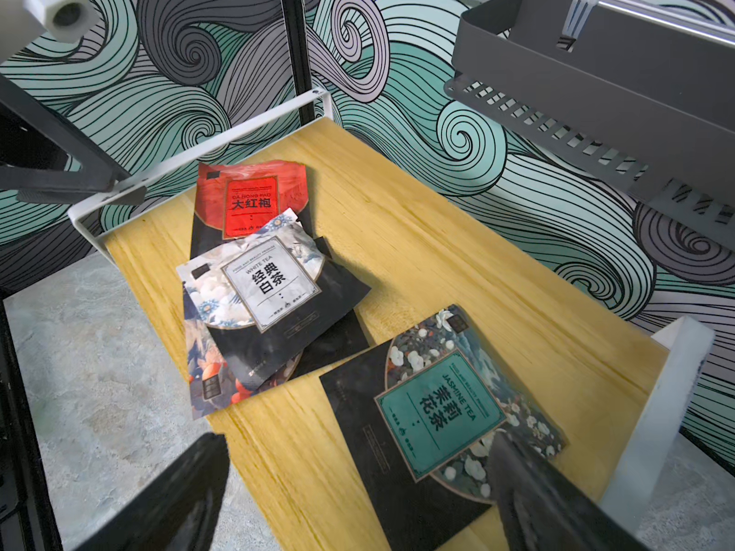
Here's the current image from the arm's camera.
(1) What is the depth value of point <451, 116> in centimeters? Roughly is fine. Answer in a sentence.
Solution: From where the picture was taken, point <451, 116> is about 51 centimeters away.
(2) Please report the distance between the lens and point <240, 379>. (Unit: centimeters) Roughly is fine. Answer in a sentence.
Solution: The distance from the camera to point <240, 379> comes out to 15 centimeters.
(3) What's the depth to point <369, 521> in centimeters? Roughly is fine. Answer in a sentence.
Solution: Relative to the camera, point <369, 521> sits at a depth of 13 centimeters.
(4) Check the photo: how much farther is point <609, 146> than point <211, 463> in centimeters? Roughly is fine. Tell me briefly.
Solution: The extra depth of point <609, 146> over point <211, 463> is 16 centimeters.
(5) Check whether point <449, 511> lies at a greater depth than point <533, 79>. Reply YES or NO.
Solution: NO.
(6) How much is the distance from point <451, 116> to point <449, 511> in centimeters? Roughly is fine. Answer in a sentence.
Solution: The vector from point <451, 116> to point <449, 511> has a length of 51 centimeters.
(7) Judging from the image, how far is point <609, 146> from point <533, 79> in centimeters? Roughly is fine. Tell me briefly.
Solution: Point <609, 146> and point <533, 79> sit about 8 centimeters from each other.
